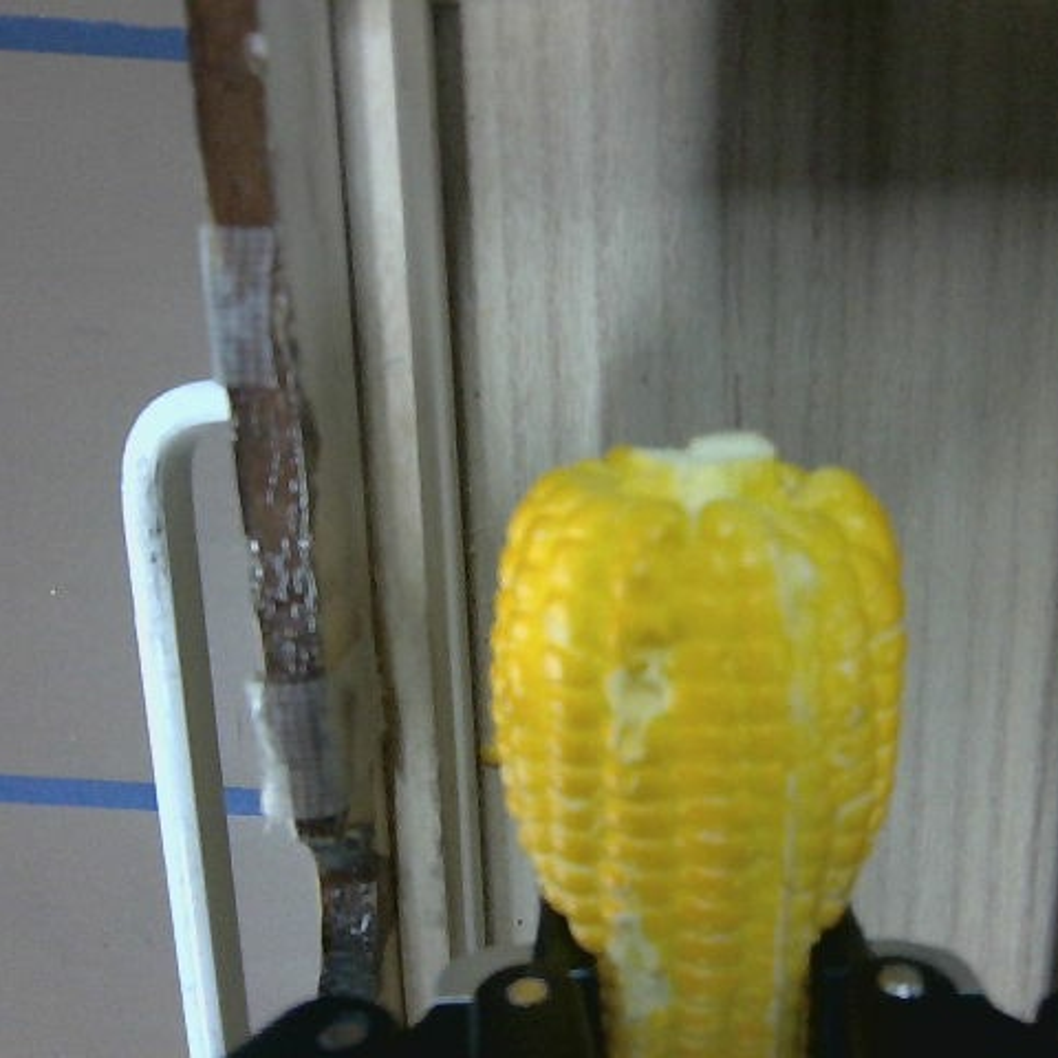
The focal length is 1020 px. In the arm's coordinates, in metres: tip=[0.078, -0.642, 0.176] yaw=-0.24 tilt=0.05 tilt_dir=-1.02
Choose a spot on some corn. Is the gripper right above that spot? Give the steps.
Corn: at (697, 649)
Going straight down, the gripper lands at: (654, 761)
Gap right in the image: about -0.002 m
Gap up in the image: about 0.052 m
Image right, in the arm's axes = (cos(yaw), sin(yaw)) = (cos(-0.24), sin(-0.24)) = (0.971, -0.238)
Image up, in the arm's axes = (-sin(yaw), cos(yaw)) = (0.238, 0.971)
Move = gap right * image right + gap up * image up = -0.002 * (0.971, -0.238) + 0.052 * (0.238, 0.971) = (0.010, 0.051) m
New position = tip + move = (0.078, -0.642) + (0.010, 0.051) = (0.088, -0.591) m
Length of the move = sqrt(0.010^2 + 0.051^2) = 0.052 m
Lined up (within 0.02 m)? 0.052 >= 0.02, so no
